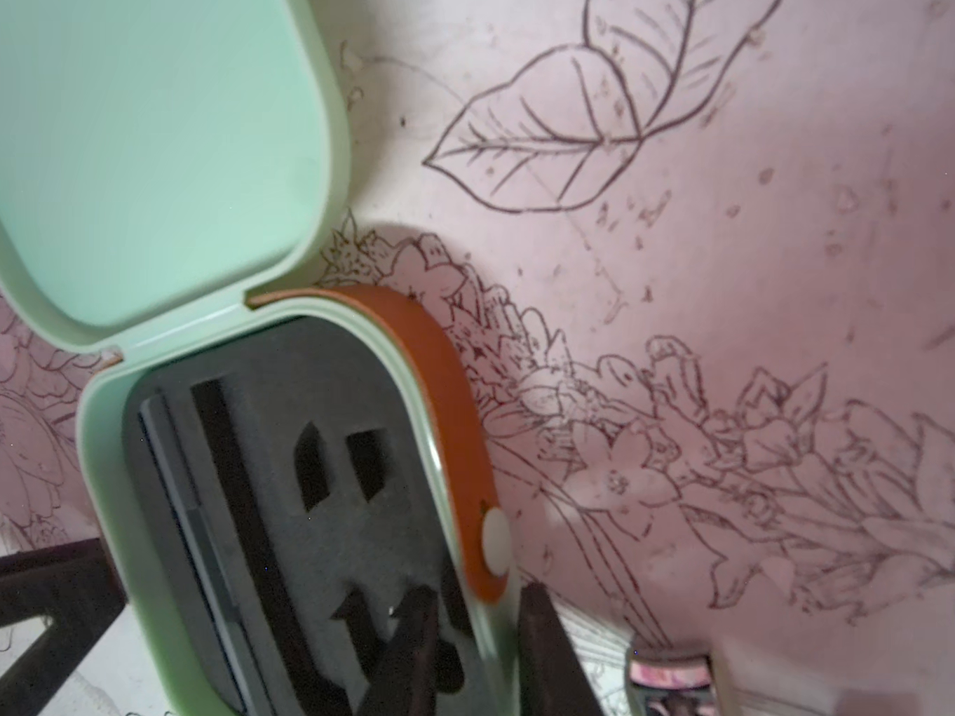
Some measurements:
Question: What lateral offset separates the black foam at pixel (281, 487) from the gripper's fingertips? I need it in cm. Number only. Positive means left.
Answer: 4.5

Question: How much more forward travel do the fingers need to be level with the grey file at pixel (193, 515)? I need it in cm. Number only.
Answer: 2.3

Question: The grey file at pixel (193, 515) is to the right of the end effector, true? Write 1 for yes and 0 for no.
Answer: 0

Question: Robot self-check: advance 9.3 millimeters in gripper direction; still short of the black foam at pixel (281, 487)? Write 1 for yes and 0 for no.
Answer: 1

